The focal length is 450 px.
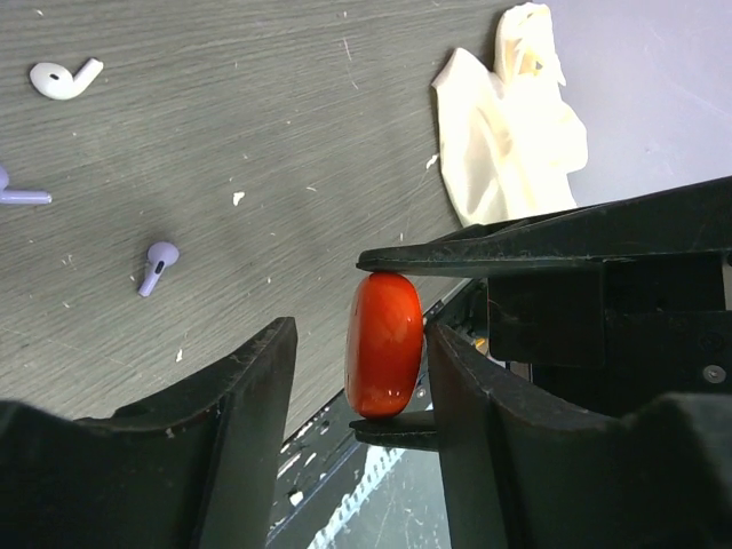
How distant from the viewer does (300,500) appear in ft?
1.23

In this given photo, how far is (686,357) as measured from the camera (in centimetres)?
14.4

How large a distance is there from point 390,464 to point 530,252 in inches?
15.27

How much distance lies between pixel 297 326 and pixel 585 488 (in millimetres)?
310

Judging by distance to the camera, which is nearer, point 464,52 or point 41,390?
point 41,390

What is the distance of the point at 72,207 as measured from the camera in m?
0.22

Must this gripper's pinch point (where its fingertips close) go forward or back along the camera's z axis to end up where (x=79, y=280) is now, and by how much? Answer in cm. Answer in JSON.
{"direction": "forward", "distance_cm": 7.9}

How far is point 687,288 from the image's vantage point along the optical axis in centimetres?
15.5

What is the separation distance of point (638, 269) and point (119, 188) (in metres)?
0.25

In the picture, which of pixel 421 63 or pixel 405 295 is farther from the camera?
pixel 421 63

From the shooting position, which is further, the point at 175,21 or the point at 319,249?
the point at 319,249

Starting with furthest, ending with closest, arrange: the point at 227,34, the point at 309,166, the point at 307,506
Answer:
the point at 307,506 → the point at 309,166 → the point at 227,34

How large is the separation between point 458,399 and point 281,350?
0.160ft

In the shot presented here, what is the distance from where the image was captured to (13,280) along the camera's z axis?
207 millimetres

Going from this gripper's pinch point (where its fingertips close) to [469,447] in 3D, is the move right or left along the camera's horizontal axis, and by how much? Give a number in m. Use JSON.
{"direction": "right", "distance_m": 0.022}

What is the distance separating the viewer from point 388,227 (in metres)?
0.42

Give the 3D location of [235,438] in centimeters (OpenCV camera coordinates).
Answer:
(-2.2, 2.8, 7.6)

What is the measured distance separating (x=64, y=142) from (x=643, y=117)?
0.67 m

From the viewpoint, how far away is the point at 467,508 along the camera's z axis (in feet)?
0.28

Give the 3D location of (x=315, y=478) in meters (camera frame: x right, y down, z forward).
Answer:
(-0.044, 0.175, 0.386)

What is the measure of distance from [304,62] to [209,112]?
0.290ft

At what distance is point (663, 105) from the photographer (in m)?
0.59

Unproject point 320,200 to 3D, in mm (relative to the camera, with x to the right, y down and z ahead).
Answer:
(-35, -59, 348)

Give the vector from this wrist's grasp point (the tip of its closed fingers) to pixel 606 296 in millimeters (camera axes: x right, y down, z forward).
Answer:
(92, -9, 16)

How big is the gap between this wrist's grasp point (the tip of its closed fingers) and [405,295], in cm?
2.1

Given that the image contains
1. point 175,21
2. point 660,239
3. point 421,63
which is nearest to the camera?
point 660,239

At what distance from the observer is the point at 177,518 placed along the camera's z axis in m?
0.06
